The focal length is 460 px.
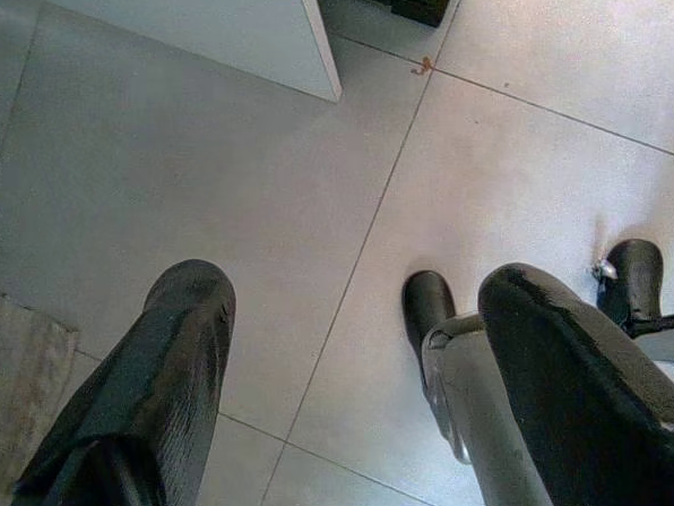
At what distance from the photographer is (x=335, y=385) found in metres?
0.66

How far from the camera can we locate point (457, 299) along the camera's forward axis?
633 mm

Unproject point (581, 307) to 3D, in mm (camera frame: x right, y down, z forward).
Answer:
(41, 9, 78)

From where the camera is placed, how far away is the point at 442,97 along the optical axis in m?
0.61

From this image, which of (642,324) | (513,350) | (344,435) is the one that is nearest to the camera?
(513,350)

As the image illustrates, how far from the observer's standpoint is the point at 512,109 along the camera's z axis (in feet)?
1.99

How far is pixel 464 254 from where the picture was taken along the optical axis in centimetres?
62.5

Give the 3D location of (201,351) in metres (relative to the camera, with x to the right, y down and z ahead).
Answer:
(-0.022, 0.016, 0.073)

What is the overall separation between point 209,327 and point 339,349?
58.5 centimetres

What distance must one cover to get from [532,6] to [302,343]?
54.1 cm

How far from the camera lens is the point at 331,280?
0.65 metres

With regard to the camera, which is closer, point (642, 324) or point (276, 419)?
point (642, 324)

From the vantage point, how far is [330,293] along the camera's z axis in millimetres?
647

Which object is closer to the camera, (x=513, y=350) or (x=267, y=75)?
(x=513, y=350)

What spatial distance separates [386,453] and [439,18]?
595 millimetres

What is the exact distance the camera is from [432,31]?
0.61 meters

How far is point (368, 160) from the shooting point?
2.064 feet

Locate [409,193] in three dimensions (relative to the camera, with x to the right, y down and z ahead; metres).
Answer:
(0.099, -0.081, 0.628)

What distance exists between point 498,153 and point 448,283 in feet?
0.61

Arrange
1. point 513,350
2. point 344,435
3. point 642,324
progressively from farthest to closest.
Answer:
point 344,435
point 642,324
point 513,350

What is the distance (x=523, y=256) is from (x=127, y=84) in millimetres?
606

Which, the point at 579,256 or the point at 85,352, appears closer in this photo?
the point at 579,256
